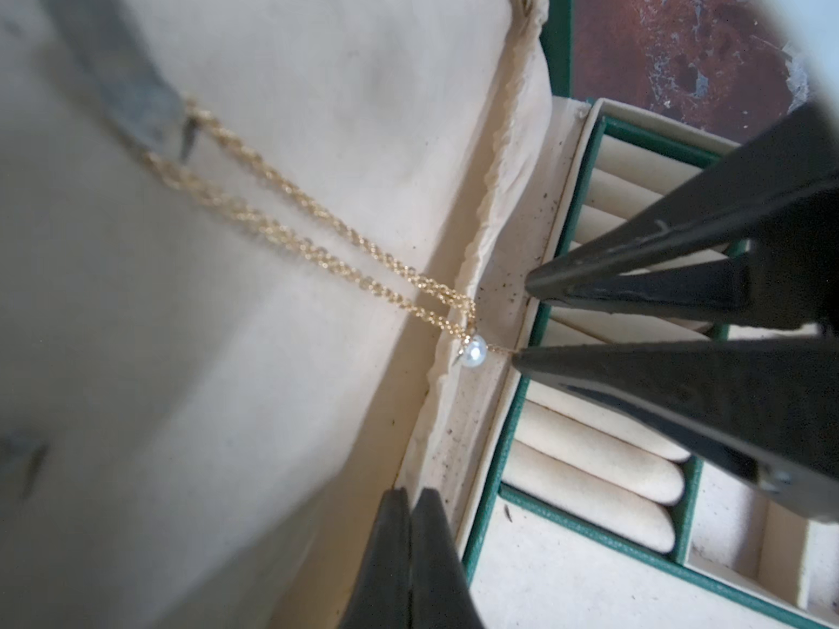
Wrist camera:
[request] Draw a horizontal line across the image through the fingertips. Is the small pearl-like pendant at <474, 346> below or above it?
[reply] above
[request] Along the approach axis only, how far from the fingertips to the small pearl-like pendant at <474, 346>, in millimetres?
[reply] about 43 millimetres
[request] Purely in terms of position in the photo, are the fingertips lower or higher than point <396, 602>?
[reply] higher
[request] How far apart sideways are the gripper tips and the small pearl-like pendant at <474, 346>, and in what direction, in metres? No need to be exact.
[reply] right: 0.02 metres
